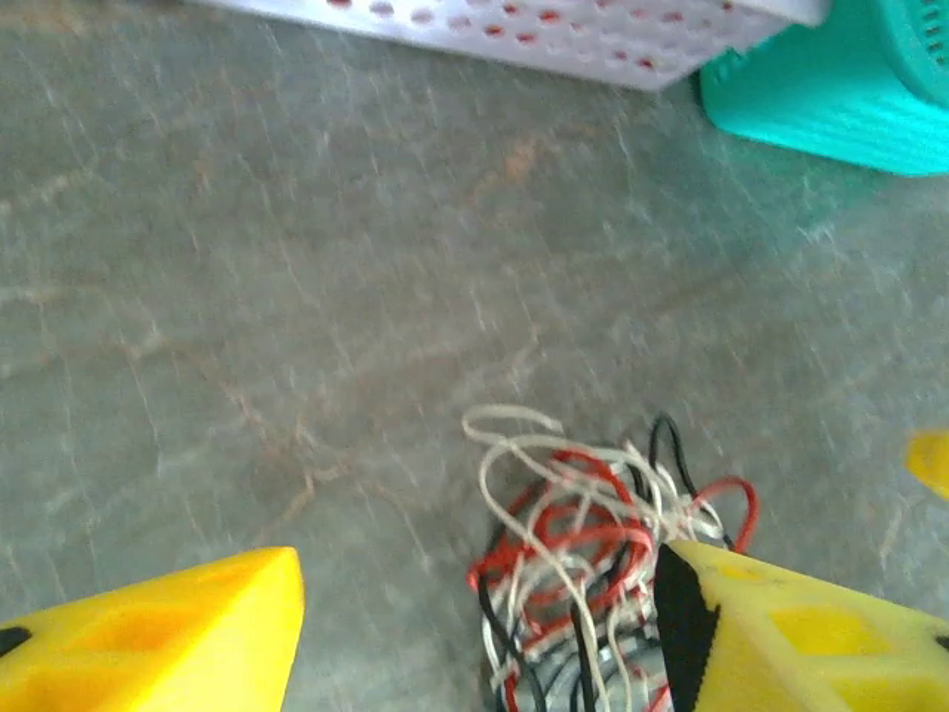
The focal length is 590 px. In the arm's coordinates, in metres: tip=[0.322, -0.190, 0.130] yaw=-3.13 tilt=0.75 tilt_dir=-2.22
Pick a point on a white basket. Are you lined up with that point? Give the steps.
White basket: at (630, 43)
Spot straight below the gripper: (306, 498)
Error right in the picture: about 0.114 m
Error up in the picture: about 0.174 m
Picture right, in the arm's axes = (cos(yaw), sin(yaw)) = (cos(-3.13), sin(-3.13)) = (-1.000, -0.012)
Picture up, in the arm's axes = (-sin(yaw), cos(yaw)) = (0.012, -1.000)
Move = error right * picture right + error up * picture up = 0.114 * (-1.000, -0.012) + 0.174 * (0.012, -1.000) = (-0.112, -0.175) m
New position = tip + move = (0.322, -0.190) + (-0.112, -0.175) = (0.210, -0.365) m
Length of the move = sqrt((-0.112)^2 + (-0.175)^2) = 0.208 m
Lined up (within 0.02 m)? 0.208 >= 0.02, so no
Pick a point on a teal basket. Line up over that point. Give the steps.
Teal basket: at (851, 89)
Spot straight below the gripper: (306, 498)
Error right in the picture: about 0.183 m
Error up in the picture: about 0.149 m
Picture right, in the arm's axes = (cos(yaw), sin(yaw)) = (cos(-3.13), sin(-3.13)) = (-1.000, -0.012)
Picture up, in the arm's axes = (-sin(yaw), cos(yaw)) = (0.012, -1.000)
Move = error right * picture right + error up * picture up = 0.183 * (-1.000, -0.012) + 0.149 * (0.012, -1.000) = (-0.181, -0.151) m
New position = tip + move = (0.322, -0.190) + (-0.181, -0.151) = (0.141, -0.341) m
Length of the move = sqrt((-0.181)^2 + (-0.151)^2) = 0.236 m
Lined up already (within 0.02 m)? 0.236 >= 0.02, so no
